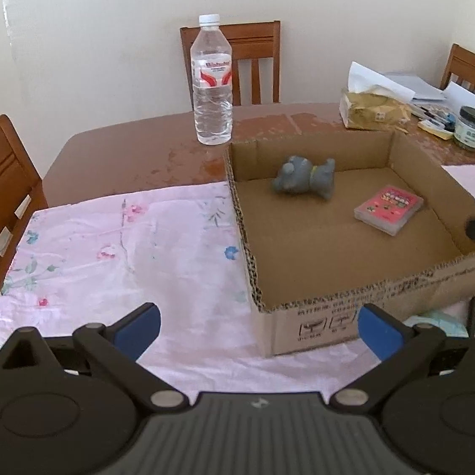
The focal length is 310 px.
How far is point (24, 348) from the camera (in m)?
0.071
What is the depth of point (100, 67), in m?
1.010
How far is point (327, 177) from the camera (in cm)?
35.7
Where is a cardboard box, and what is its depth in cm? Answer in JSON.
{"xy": [315, 264], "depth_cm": 30.2}
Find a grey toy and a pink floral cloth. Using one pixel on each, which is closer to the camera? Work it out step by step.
Grey toy: at (296, 176), depth ≈ 36.0 cm
Pink floral cloth: at (88, 261), depth ≈ 31.8 cm
Comparison: 31.8 < 36.0
Closer to the camera: pink floral cloth
